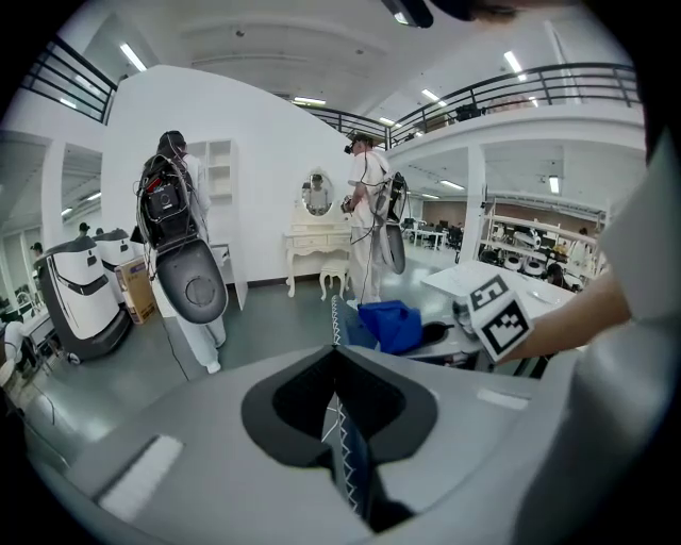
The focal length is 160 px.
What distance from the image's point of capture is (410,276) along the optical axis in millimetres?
2527

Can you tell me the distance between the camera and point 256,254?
1.919 m

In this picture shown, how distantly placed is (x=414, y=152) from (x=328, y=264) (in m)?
3.217

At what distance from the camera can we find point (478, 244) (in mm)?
2029

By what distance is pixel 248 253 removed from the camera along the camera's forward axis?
1.870 m

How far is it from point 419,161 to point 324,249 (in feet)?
10.892

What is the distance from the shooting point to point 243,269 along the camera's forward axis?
5.853 ft

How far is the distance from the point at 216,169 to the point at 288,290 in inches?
64.94

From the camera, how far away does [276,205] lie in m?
1.818

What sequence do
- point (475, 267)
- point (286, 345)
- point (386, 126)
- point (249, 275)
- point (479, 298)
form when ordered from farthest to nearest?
1. point (386, 126)
2. point (249, 275)
3. point (286, 345)
4. point (475, 267)
5. point (479, 298)

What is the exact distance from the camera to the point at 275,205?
1813mm

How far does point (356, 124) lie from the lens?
9.851 feet

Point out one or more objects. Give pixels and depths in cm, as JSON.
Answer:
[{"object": "cloth", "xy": [391, 326], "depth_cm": 22.7}, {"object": "white dressing table", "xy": [320, 247], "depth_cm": 178.0}, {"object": "person", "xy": [366, 212], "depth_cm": 117.0}]

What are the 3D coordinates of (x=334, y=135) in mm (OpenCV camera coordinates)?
(-33, -1796, 1767)

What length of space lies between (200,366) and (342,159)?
8.757ft

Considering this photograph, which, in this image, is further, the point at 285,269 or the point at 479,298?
the point at 285,269

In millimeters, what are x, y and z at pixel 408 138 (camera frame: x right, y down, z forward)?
(1828, -3392, 3246)
